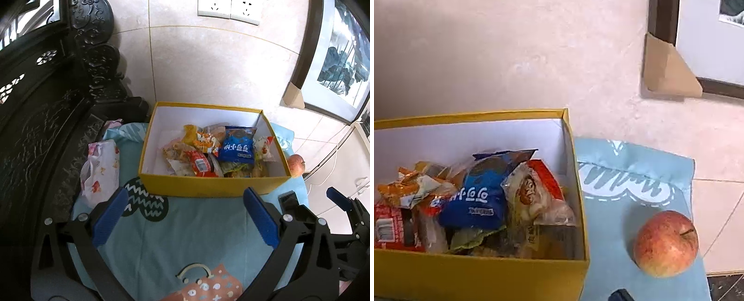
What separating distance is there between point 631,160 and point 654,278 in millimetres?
206

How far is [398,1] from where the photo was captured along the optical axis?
36.3 centimetres

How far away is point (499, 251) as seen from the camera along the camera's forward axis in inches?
12.04

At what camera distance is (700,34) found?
0.39 metres

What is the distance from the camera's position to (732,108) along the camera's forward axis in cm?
49.0

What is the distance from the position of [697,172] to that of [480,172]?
45.9 cm

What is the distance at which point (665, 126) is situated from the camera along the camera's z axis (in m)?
0.52

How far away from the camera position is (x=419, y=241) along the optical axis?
0.29 meters

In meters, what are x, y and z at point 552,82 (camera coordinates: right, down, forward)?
(-0.007, -0.107, 0.467)

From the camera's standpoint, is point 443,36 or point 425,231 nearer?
point 425,231

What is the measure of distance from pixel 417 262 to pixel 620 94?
387 millimetres

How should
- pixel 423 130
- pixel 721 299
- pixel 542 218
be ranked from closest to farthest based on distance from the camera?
1. pixel 542 218
2. pixel 423 130
3. pixel 721 299

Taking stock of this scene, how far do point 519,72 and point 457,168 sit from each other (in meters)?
0.18

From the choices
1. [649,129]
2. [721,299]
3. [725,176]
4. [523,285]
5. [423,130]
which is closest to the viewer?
[523,285]

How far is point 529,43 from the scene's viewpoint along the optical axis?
1.402 ft

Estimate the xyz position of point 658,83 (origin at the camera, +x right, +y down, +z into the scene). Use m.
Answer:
(0.147, -0.100, 0.417)

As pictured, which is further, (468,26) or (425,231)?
(468,26)

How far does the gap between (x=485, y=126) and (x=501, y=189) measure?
0.14 meters

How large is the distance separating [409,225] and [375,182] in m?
0.21

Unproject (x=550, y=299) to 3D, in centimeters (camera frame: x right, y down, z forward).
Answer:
(-0.3, 13.8, 26.1)

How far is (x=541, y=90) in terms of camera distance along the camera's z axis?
0.47 metres

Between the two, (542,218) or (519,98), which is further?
(519,98)

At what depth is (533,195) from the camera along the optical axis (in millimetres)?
282
